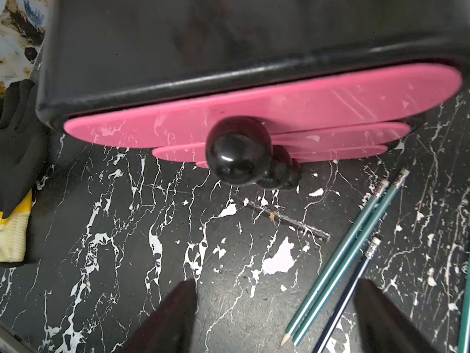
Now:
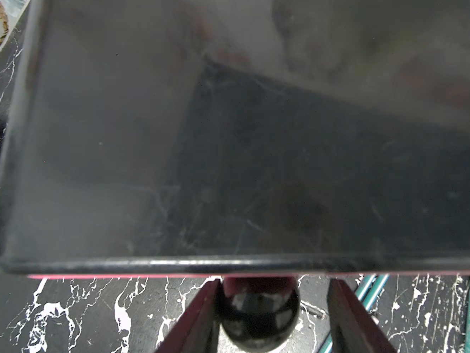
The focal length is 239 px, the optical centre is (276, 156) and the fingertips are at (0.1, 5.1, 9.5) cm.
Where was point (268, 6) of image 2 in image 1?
out of view
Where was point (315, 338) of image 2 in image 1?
[321, 258]
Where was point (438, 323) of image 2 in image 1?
[441, 243]
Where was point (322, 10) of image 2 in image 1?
out of view
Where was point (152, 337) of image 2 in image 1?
[179, 259]
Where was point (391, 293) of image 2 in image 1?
[394, 216]
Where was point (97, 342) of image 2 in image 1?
[137, 264]
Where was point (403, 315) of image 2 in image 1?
[405, 236]
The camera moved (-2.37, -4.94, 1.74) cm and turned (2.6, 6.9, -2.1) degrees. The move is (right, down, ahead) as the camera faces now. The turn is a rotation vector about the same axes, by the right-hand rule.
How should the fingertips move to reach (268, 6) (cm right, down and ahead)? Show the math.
Same point in image 1: out of view, so can't triangulate
Depth ~ 8.1 cm
Right of the camera ~ -0.3 cm
Down from the camera ~ -4.7 cm
Offset = (right, down, depth) - fingertips = (-0.3, -4.7, 8.1) - (0.1, 5.1, 9.5) = (-0.4, -9.8, -1.4) cm
Would closing now pinch that exact spot? no
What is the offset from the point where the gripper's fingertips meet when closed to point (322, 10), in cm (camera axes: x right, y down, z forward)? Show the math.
Same point in image 1: out of view, so can't triangulate
Depth ~ 7.9 cm
Right of the camera ~ 1.5 cm
Down from the camera ~ -4.5 cm
Offset = (right, down, depth) - fingertips = (1.5, -4.5, 7.9) - (0.1, 5.1, 9.5) = (1.4, -9.6, -1.6) cm
Would closing now pinch that exact spot? no
